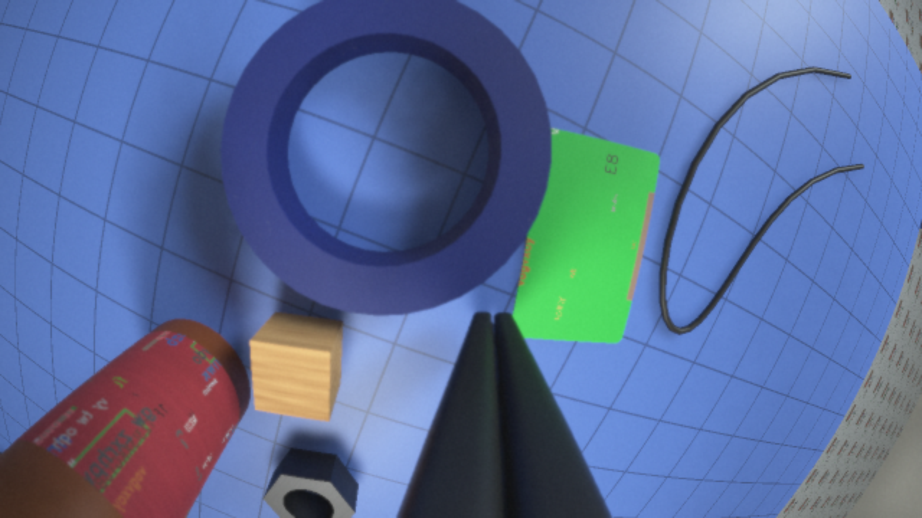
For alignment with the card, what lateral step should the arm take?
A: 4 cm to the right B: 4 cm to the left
A
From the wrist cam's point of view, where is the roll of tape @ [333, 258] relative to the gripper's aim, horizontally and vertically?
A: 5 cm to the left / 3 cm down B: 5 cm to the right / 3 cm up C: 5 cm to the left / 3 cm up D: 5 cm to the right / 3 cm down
C
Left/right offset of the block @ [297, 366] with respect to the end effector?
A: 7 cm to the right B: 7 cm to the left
B
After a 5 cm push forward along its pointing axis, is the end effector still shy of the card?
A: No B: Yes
A
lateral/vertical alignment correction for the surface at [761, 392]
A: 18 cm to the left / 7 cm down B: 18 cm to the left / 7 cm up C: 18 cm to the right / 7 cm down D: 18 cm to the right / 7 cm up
C
